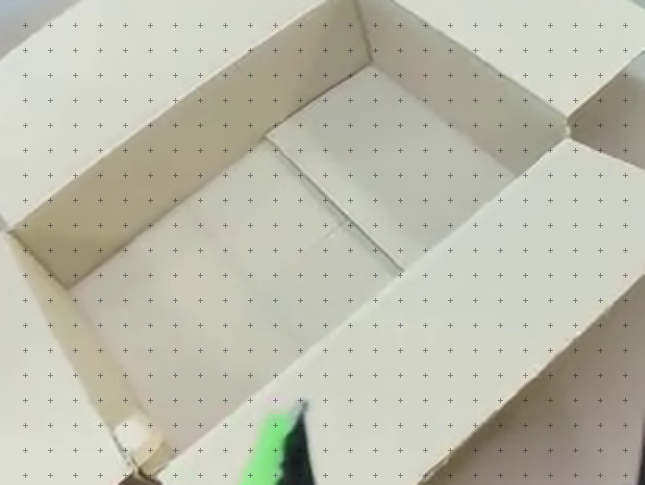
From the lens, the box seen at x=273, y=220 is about 26.5 inches away.
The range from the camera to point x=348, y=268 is 24.8 inches.
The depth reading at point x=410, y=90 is 27.8 inches.
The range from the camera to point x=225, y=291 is 25.5 inches.
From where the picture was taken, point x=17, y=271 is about 22.6 inches away.
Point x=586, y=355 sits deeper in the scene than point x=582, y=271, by 4.2 inches.
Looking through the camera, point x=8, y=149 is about 24.7 inches away.
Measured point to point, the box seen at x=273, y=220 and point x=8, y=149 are 8.9 inches apart.
